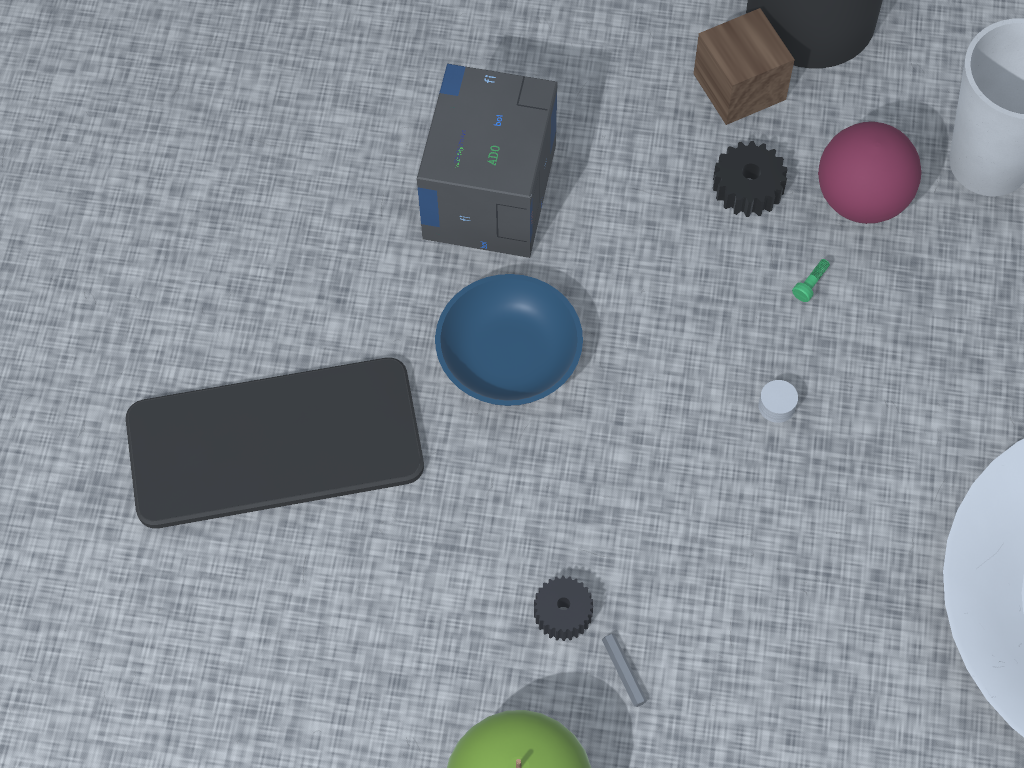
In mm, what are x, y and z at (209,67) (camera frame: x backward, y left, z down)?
(-1153, 180, -189)

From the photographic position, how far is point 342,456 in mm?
1032

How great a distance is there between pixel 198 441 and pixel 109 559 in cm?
7.8

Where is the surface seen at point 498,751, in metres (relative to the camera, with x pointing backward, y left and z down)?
(-0.905, 0.006, 0.172)

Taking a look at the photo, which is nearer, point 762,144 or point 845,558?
point 845,558

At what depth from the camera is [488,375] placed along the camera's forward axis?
1.058 m

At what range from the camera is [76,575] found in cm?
101.3

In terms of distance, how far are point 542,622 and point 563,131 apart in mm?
305

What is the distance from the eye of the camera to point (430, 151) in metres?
1.048

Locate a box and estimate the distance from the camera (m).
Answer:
(487, 160), 1.045 m

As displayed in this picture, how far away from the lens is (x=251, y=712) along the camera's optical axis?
38.58 inches

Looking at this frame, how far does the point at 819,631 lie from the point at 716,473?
0.332 feet

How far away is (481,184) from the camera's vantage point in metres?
1.038

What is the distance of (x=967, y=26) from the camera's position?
116.2cm

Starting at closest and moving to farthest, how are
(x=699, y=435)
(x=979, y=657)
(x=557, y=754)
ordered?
1. (x=557, y=754)
2. (x=979, y=657)
3. (x=699, y=435)

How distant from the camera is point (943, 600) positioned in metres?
1.003

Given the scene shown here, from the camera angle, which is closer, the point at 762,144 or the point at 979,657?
the point at 979,657

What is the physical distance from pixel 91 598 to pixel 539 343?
0.276 meters
